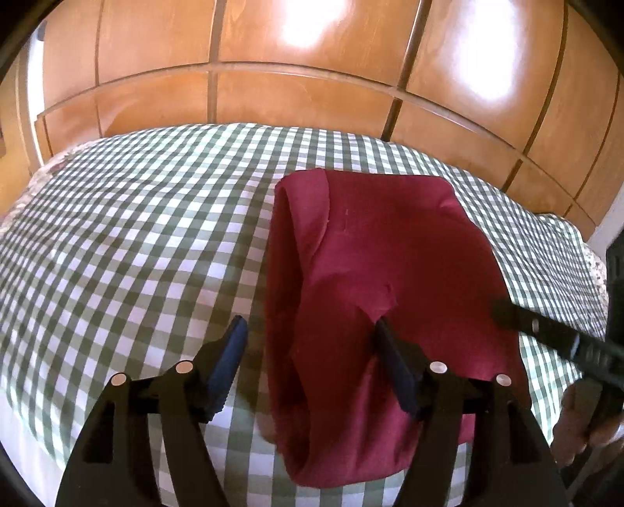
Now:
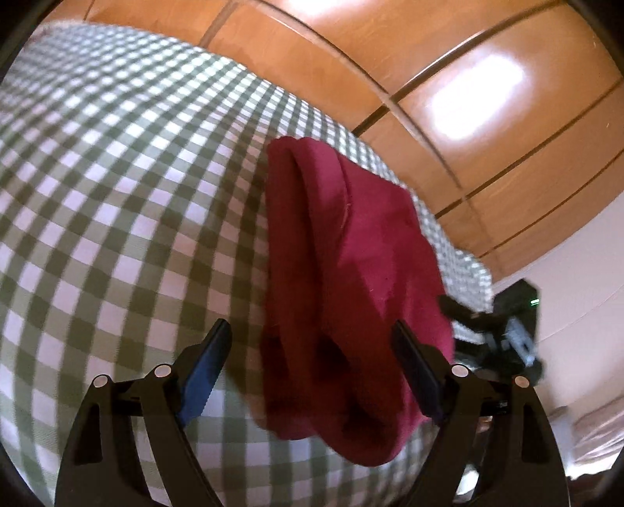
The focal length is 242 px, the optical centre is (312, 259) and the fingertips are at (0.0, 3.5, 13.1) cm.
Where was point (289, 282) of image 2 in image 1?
[277, 311]
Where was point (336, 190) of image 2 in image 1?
[318, 212]
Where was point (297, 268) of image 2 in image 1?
[284, 297]
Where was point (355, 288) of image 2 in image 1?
[330, 305]
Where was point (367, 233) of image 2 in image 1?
[357, 243]
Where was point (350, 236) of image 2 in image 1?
[326, 254]
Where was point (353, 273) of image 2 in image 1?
[328, 291]
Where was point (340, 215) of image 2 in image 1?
[318, 235]
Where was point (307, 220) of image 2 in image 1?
[297, 250]
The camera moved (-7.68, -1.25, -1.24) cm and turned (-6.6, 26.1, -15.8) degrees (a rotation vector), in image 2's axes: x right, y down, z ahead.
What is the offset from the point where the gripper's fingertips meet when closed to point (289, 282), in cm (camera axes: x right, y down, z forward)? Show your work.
Match in image 1: (277, 311)
Lens distortion: small
Corrected for the turn = (277, 311) rotated by (6.6, -26.1, 15.8) degrees = (137, 259)
Shift in x = 137 - 289 = -152 px
Pixels from centre = 137 - 312 = -175 px
Depth = (focal length * move right - pixels from centre * move ahead) / shift = (242 * (-7.68) - (-175) * (-1.24)) / (-152) = (-1858.56 - 217) / (-152) = -2075.56 / (-152) = 13.7 cm
Right of the camera = (x - centre x) * depth / focal length = (289 - 312) * 13.7 / 242 = -1.3 cm
Down from the camera = (y - centre y) * depth / focal length = (282 - 259) * 13.7 / 242 = 1.3 cm
From the fingertips = (right, down, depth) - fingertips = (-1.3, 1.3, 13.7) - (0.0, 3.5, 13.1) = (-1.3, -2.2, 0.6) cm
If I closed now, would that point be between the fingertips? no
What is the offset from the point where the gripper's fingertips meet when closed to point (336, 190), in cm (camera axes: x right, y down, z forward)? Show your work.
Match in image 1: (318, 212)
Lens distortion: small
Corrected for the turn = (318, 212) rotated by (6.6, -26.1, 15.8) degrees = (220, 164)
Shift in x = 220 - 336 = -116 px
Pixels from centre = 220 - 312 = -92 px
Depth = (focal length * move right - pixels from centre * move ahead) / shift = (242 * (-7.68) - (-92) * (-1.24)) / (-116) = (-1858.56 - 114.08) / (-116) = -1972.64 / (-116) = 17.0 cm
Right of the camera ≈ 1.7 cm
Down from the camera ≈ -5.0 cm
From the fingertips = (right, down, depth) - fingertips = (1.7, -5.0, 17.0) - (0.0, 3.5, 13.1) = (1.7, -8.5, 3.9) cm
If I closed now, would that point be between the fingertips? no
